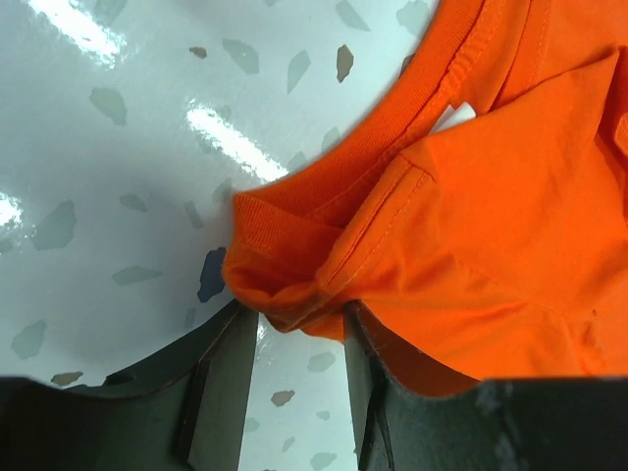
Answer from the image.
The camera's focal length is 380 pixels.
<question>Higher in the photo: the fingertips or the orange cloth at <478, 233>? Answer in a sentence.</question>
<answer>The orange cloth at <478, 233> is higher in the photo.</answer>
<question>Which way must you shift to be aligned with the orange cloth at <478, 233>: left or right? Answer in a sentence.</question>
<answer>Aligning the TCP with the orange cloth at <478, 233> requires a shift to the right.</answer>
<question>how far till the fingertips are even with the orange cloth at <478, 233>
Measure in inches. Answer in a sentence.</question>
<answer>Measured along the approach axis, the fingertips are short of the orange cloth at <478, 233> by 1.9 inches.</answer>
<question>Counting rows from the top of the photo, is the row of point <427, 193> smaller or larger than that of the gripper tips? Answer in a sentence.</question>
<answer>The row number is smaller for point <427, 193>.</answer>
